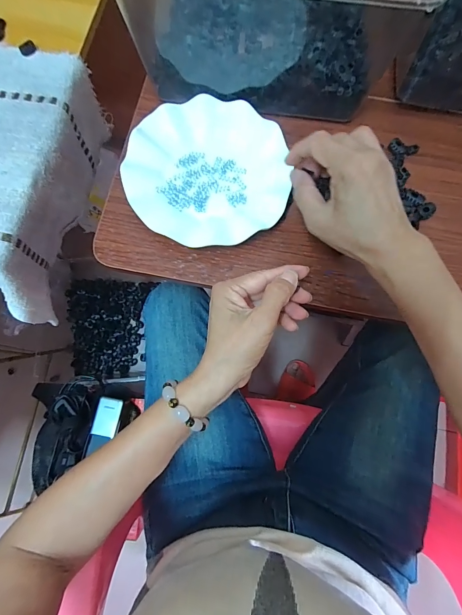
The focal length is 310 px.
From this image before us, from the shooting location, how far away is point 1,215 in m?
0.38

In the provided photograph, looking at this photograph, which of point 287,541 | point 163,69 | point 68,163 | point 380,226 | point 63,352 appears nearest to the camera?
point 380,226

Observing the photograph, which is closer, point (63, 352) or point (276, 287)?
point (276, 287)

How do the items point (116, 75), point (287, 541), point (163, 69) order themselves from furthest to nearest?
point (116, 75), point (163, 69), point (287, 541)

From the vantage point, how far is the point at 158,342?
463mm

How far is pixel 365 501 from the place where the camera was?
394 mm

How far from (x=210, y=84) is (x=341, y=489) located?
0.53 metres

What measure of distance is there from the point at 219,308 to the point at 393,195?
0.563 ft

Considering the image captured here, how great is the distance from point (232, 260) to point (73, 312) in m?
0.61

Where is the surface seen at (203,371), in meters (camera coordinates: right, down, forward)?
(-0.024, 0.054, 0.267)

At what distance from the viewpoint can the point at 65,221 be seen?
0.50 m

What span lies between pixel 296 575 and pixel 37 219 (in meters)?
0.48

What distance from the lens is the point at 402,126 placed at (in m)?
0.40

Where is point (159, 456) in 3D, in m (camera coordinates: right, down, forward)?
(-0.062, 0.130, 0.273)

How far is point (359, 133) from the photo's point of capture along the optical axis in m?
0.28

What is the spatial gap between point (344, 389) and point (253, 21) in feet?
1.72

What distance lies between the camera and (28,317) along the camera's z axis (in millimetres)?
416

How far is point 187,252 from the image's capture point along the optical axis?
353 millimetres

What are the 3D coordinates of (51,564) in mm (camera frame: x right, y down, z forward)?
(-145, 207, 253)

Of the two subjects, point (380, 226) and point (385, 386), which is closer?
point (380, 226)

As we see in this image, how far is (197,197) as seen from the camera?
0.36 m

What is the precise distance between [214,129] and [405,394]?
1.417 feet

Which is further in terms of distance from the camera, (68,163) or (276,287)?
(68,163)
